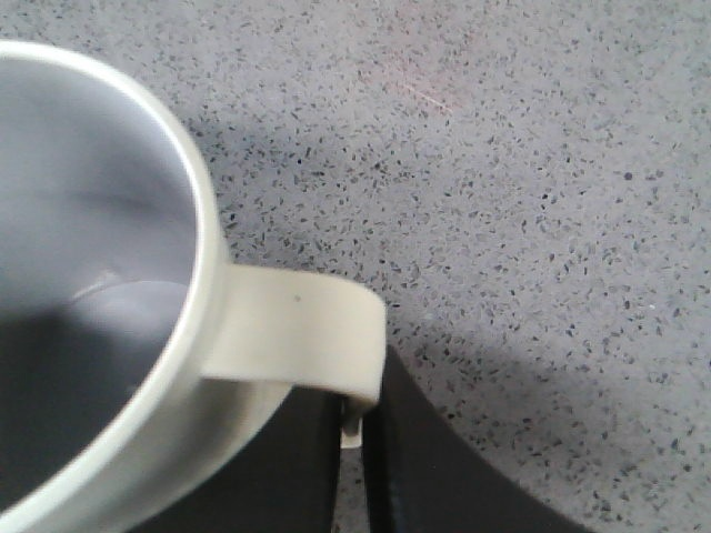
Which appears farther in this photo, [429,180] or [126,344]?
[429,180]

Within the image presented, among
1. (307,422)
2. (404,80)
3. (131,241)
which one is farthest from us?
(404,80)

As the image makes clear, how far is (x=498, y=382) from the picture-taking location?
6.78 inches

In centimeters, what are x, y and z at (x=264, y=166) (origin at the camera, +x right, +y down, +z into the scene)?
(-3.3, -3.3, 20.6)

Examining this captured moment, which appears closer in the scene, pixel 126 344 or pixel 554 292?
pixel 126 344

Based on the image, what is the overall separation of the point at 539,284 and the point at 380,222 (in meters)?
0.059

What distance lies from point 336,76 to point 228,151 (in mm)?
56

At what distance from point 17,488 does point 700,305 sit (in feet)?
0.703

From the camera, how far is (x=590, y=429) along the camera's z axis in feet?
0.547

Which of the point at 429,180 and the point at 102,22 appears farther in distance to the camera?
the point at 102,22

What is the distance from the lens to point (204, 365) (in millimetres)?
83

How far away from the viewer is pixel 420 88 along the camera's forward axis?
0.737 ft

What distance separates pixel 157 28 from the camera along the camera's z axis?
0.769 ft

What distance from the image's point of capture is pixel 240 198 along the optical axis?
7.86 inches

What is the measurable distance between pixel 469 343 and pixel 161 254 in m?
0.099

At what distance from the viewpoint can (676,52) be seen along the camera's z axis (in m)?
0.237

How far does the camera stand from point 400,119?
21.8 cm

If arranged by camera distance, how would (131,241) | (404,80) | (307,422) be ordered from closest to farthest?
(307,422) → (131,241) → (404,80)

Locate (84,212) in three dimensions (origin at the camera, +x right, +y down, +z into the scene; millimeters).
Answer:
(-67, -10, 139)

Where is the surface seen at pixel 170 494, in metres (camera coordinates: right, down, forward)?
(-0.035, 0.046, 0.106)

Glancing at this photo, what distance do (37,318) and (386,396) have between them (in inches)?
4.65

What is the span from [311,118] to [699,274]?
0.496 feet

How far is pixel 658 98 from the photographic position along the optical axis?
0.226 metres
